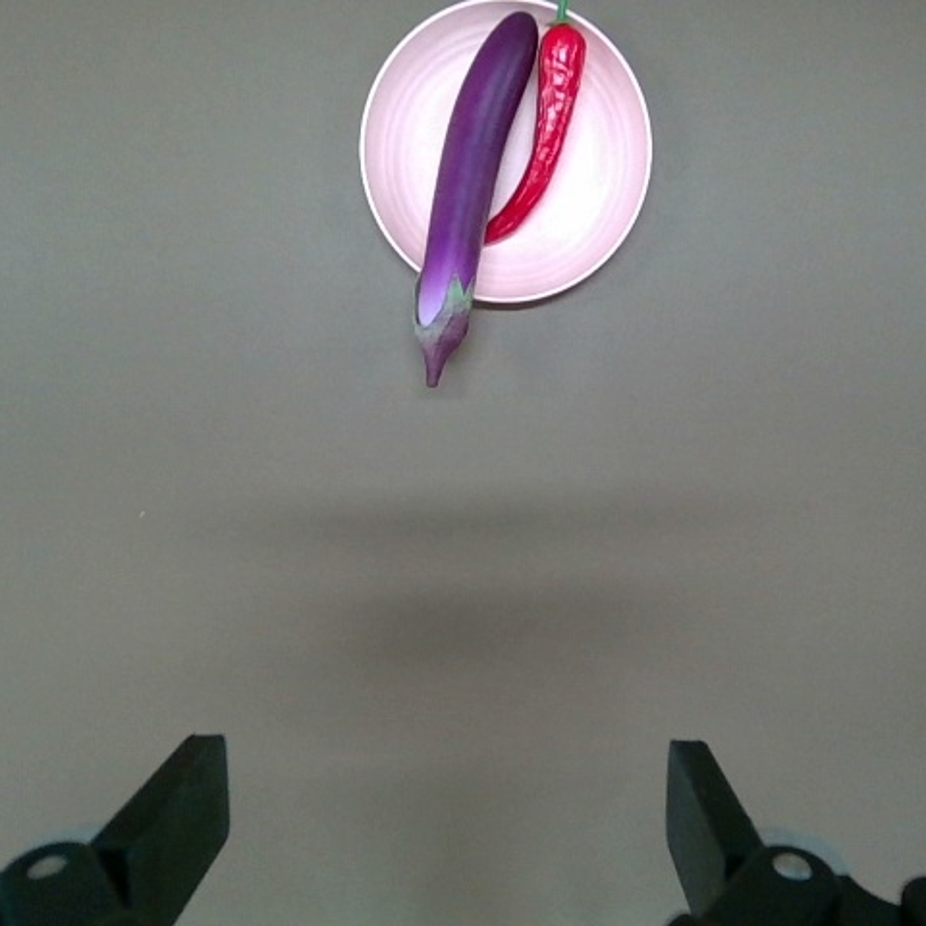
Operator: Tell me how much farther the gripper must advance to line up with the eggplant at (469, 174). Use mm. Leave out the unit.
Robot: 339
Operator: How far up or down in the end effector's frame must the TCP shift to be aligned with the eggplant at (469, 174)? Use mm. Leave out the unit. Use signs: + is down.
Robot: -225
